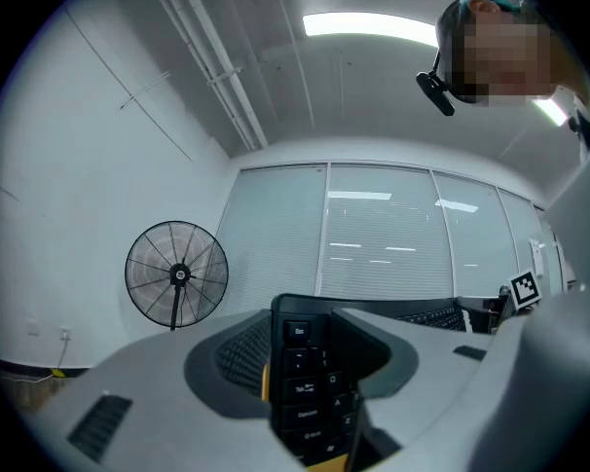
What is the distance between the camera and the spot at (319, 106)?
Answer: about 157.1 centimeters
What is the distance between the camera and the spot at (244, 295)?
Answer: about 109.4 centimeters
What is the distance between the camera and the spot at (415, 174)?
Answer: about 111.1 centimeters
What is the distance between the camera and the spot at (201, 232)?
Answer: about 100.9 centimeters
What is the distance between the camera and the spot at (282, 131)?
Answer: about 168.7 centimeters
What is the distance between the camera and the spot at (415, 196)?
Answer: about 104.6 centimeters
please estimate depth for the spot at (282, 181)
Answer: about 141.2 centimeters
